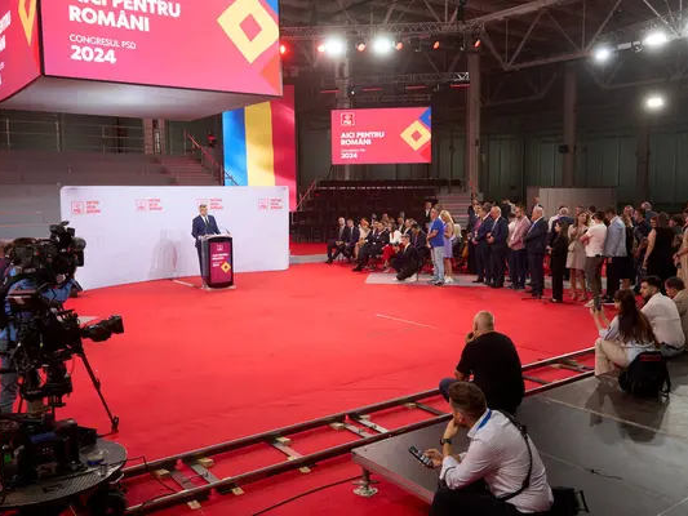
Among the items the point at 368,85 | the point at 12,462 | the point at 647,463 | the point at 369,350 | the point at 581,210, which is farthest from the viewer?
the point at 368,85

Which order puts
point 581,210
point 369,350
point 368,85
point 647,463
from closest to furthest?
point 647,463, point 369,350, point 581,210, point 368,85

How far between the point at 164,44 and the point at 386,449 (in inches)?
261

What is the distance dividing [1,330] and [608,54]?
17478mm

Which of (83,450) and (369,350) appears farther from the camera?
(369,350)

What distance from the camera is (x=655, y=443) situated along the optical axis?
4.35 meters

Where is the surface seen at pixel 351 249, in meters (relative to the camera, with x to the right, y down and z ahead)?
(0.21, -0.23, 16.20)

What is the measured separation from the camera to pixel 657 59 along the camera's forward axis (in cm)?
2275

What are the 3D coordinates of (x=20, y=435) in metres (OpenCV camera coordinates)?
(-1.80, 0.99, 3.34)

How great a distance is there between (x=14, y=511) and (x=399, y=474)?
2.36 meters

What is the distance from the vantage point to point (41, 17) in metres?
7.08

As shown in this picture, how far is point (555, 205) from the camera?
69.1 feet

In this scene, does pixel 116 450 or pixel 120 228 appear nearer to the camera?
pixel 116 450

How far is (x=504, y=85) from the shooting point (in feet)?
93.5

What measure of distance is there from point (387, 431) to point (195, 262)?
9807mm

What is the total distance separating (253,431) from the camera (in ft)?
15.9

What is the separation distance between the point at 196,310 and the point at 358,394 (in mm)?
4917

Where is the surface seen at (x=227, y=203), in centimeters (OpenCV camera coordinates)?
(-270, -127, 1388)

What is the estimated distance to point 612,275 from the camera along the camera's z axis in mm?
10141

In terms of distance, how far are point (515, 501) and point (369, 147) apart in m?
17.7

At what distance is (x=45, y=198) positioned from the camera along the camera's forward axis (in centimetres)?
1598

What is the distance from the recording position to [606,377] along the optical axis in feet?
18.9

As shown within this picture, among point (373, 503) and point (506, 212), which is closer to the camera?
point (373, 503)
